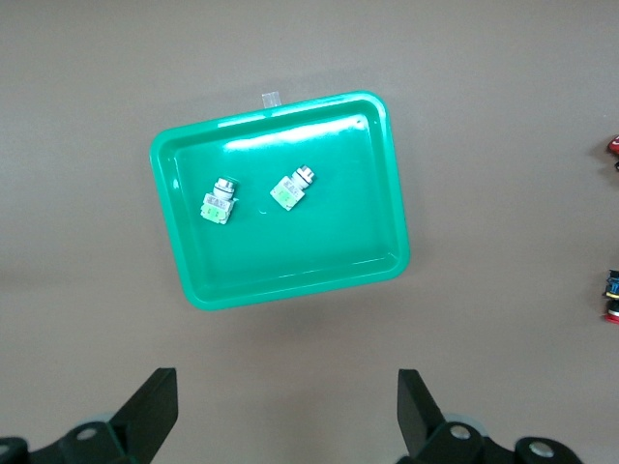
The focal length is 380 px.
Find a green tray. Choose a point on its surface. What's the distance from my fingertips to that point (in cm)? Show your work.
Where the fingertips would meet: pixel (289, 377), depth ≈ 16.4 cm
Green tray: pixel (342, 239), depth ≈ 55.8 cm
Ahead = object depth - fingertip depth = 55.8 - 16.4 = 39.4 cm
Right of the fingertips ≈ 5.5 cm
Down from the fingertips ≈ -5.8 cm
Distance = sqrt(ahead^2 + right^2 + down^2) = sqrt(39.4^2 + 5.5^2 + (-5.8)^2) = 40.2 cm
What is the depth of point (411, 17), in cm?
49.5
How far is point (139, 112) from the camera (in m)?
0.527
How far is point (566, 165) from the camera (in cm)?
53.1
